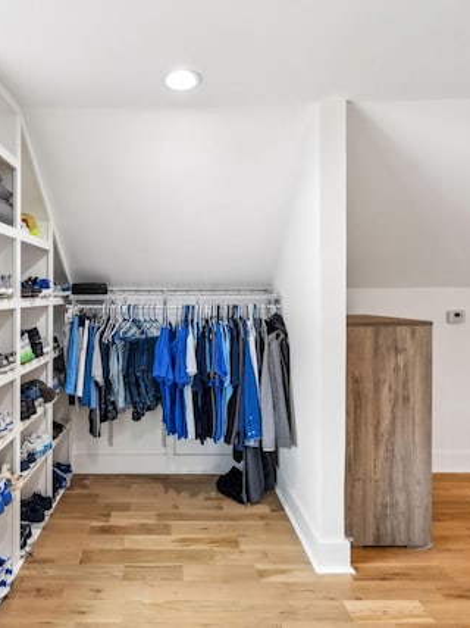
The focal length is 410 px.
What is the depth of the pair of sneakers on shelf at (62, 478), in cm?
290.2
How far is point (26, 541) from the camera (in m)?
2.197
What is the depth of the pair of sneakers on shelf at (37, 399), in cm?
227.1
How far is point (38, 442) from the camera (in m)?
2.314
